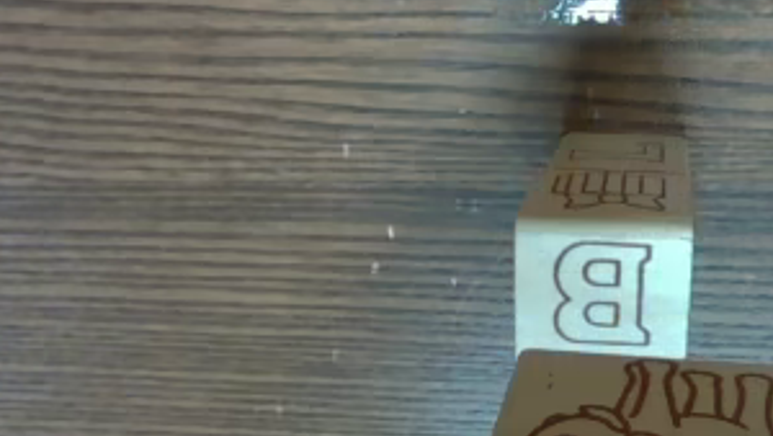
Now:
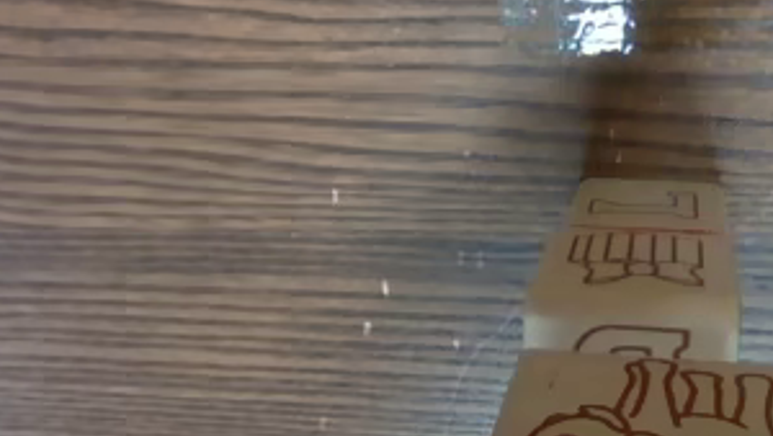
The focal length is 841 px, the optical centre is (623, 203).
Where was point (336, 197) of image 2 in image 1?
[346, 151]
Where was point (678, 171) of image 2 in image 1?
[648, 126]
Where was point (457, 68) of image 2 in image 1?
[454, 35]
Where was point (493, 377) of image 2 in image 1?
[486, 312]
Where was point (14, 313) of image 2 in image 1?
[57, 258]
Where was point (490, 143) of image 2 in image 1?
[483, 102]
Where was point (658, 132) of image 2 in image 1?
[630, 92]
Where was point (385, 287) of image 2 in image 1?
[391, 231]
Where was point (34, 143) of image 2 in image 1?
[76, 104]
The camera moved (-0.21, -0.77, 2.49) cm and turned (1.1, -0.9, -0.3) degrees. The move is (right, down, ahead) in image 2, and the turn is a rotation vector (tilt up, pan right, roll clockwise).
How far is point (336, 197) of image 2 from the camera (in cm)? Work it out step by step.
Same point in image 1: (346, 151)
Lens distortion: small
With the camera's turn undone = (346, 151) rotated by (-1.1, 0.9, 0.3) degrees = (361, 166)
Disparity in y = 166 - 197 = -31 px
Pixels from centre = 166 - 203 = -37 px
Depth = (focal length · move down - pixels from centre · move ahead) / disparity = (841 · (-0.77) - (-37) · 2.49) / (-31) = (-647.57 - (-92.13)) / (-31) = -555.44 / (-31) = 17.9 cm
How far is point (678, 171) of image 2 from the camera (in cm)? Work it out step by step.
Same point in image 1: (648, 126)
Lens distortion: small
With the camera's turn undone = (648, 126) rotated by (-1.1, 0.9, 0.3) degrees = (662, 142)
Disparity in y = 142 - 171 = -29 px
Pixels from centre = 142 - 203 = -61 px
Depth = (focal length · move down - pixels from centre · move ahead) / disparity = (841 · (-0.77) - (-61) · 2.49) / (-29) = (-647.57 - (-151.89)) / (-29) = -495.68 / (-29) = 17.1 cm
